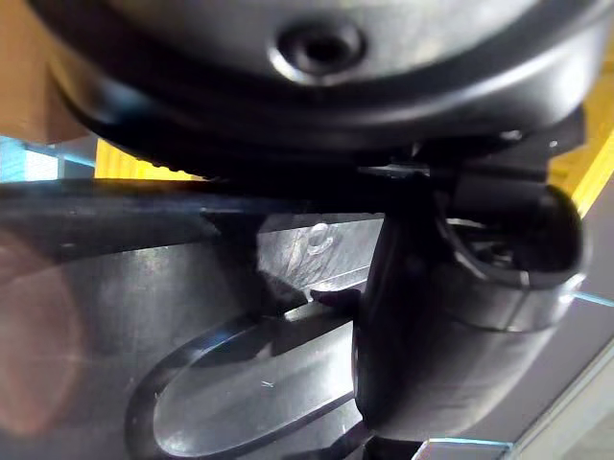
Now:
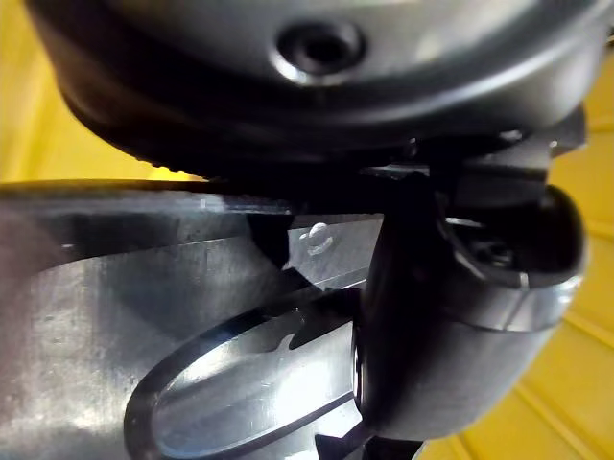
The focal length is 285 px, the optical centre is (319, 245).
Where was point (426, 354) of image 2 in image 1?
on the gripper
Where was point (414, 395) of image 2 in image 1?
on the gripper
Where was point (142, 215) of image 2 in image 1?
on the gripper
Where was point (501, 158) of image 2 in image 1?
on the gripper
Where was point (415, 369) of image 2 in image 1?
on the gripper
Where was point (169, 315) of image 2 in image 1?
on the gripper
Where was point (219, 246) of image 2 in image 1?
moved
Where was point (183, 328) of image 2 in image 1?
on the gripper
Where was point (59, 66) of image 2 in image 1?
on the gripper
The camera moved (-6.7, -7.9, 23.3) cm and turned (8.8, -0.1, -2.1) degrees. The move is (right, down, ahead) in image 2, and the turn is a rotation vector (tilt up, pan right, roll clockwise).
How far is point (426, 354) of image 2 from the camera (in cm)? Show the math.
In image 1: it moves with the camera, so can't triangulate
Depth ≈ 6.3 cm
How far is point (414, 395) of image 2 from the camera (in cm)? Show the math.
In image 1: it moves with the camera, so can't triangulate
Depth ≈ 7.1 cm
